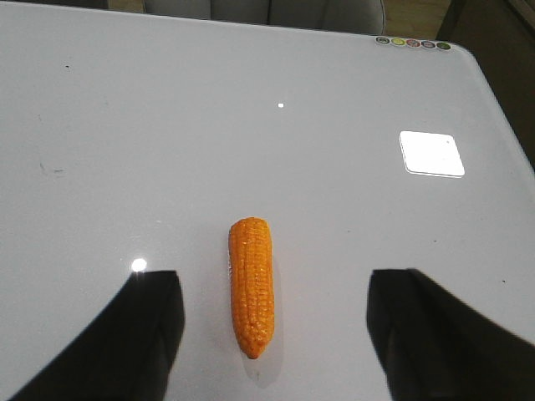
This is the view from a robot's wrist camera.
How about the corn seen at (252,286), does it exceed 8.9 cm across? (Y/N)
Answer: N
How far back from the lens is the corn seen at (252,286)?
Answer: about 37.3 cm
